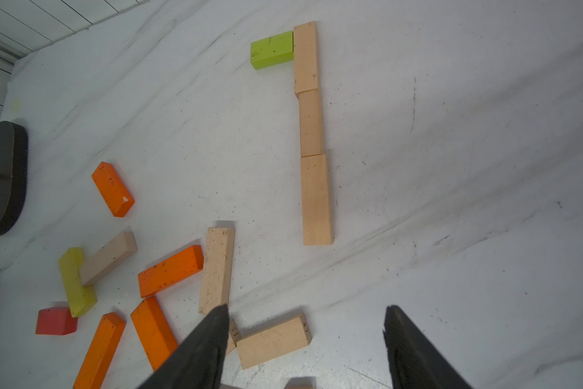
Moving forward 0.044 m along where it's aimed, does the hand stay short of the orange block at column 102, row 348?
yes
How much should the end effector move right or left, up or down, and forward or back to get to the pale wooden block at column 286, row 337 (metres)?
left 0.020 m, down 0.132 m, forward 0.075 m
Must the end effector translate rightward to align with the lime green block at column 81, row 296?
no
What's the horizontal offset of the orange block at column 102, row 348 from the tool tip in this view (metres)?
left 0.255 m
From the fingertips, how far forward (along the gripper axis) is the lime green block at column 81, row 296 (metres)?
approx. 0.153 m
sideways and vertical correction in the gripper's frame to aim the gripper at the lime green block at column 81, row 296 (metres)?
left 0.309 m, down 0.176 m
